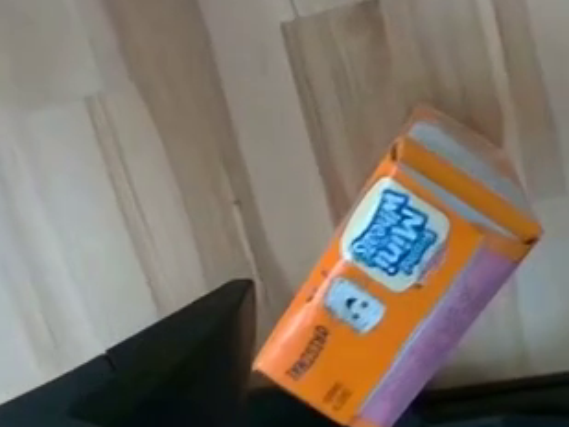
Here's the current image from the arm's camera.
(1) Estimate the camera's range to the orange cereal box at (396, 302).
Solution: 140 millimeters
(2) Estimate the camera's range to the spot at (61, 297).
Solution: 323 millimeters
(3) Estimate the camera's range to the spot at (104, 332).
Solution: 322 millimeters
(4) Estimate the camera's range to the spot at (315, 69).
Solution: 257 millimeters
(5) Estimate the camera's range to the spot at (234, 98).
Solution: 270 millimeters
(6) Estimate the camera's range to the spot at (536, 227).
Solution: 131 millimeters
